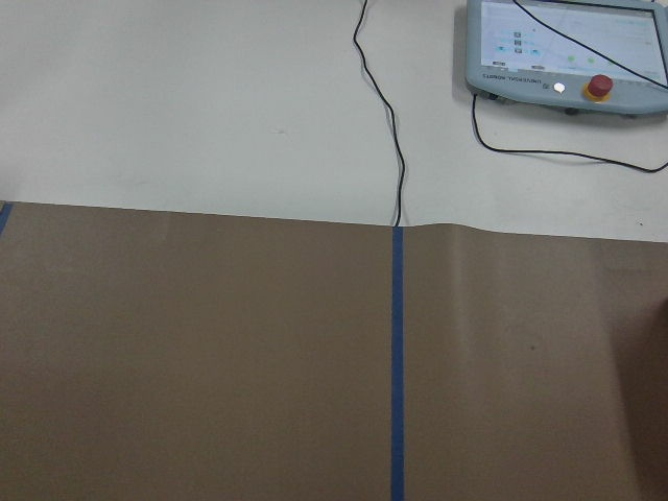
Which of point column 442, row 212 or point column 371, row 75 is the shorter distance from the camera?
Point column 442, row 212 is closer to the camera.

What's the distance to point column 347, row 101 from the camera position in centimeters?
70.5 cm.

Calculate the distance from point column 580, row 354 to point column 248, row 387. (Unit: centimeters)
Roughly 29.3 cm in a straight line.

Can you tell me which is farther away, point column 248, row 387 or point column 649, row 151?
That's point column 649, row 151.

